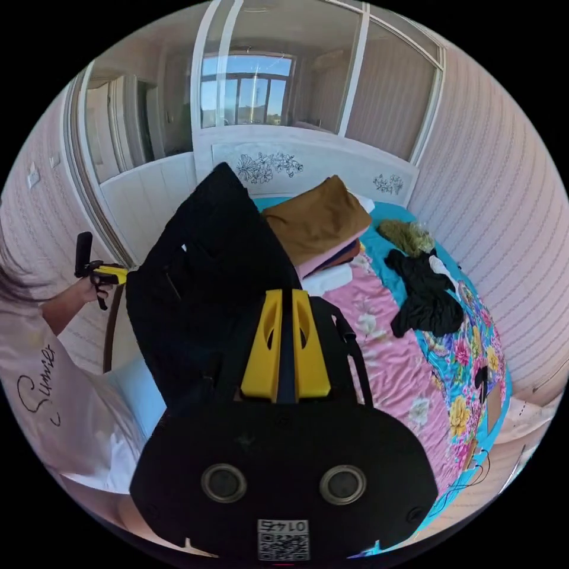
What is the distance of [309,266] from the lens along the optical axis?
0.420 metres

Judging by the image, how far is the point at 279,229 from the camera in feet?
1.373

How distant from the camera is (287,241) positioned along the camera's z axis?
411 mm
